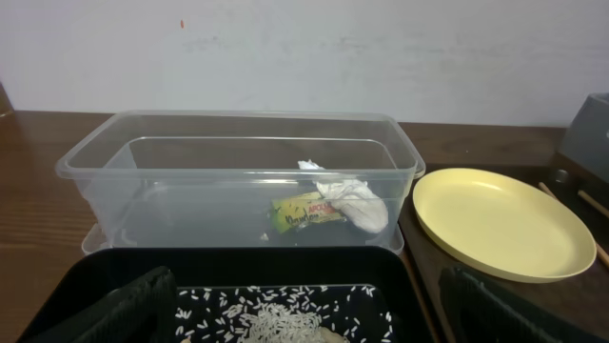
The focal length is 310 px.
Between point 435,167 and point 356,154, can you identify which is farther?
point 435,167

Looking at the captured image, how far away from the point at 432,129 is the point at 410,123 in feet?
0.141

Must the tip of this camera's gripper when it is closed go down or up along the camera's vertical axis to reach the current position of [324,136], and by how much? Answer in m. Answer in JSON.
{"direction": "up", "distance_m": 0.077}

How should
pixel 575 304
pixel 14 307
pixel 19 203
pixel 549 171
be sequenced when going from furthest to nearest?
pixel 549 171, pixel 19 203, pixel 575 304, pixel 14 307

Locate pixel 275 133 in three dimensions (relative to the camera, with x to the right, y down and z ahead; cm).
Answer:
(-3.8, -4.6, 37.4)

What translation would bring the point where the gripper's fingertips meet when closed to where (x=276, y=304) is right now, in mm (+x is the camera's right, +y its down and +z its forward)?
(-24, 77, 164)

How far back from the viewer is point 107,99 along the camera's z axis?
22.61 inches

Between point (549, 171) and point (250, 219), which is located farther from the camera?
point (549, 171)

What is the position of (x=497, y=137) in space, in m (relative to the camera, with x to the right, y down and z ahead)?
(0.355, -0.064, 0.572)

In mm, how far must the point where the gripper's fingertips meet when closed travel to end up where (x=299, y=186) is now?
175

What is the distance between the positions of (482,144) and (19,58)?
828 millimetres

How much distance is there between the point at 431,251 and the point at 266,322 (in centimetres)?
18.3

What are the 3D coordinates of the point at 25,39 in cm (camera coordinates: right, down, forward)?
(-47.6, -22.4, 51.8)

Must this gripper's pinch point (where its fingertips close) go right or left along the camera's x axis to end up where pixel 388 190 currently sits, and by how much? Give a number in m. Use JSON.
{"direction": "right", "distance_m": 0.075}

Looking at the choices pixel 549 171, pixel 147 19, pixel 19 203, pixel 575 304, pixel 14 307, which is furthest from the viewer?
pixel 147 19

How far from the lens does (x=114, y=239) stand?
0.968 feet

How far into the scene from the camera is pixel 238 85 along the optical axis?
1.856ft

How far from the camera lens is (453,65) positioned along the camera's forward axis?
21.85 inches

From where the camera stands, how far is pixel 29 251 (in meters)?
0.302

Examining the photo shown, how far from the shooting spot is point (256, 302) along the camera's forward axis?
260 mm

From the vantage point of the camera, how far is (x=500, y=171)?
0.459 metres

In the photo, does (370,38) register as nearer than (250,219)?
No

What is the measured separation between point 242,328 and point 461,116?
562mm

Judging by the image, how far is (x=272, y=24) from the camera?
20.23 inches

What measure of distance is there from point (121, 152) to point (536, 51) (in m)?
0.673

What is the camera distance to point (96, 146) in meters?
0.288

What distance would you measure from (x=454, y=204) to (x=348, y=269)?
7.59 inches
